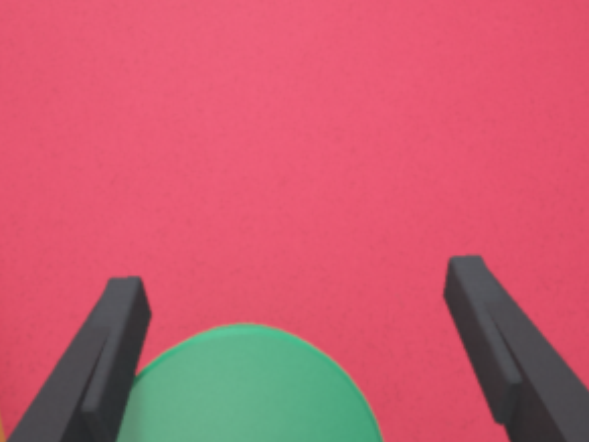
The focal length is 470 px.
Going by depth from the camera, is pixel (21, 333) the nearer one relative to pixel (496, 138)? Yes.
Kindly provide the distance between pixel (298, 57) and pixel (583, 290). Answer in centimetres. 10.8
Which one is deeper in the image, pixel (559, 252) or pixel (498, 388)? pixel (559, 252)
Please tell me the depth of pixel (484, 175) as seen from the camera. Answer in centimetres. 14.1
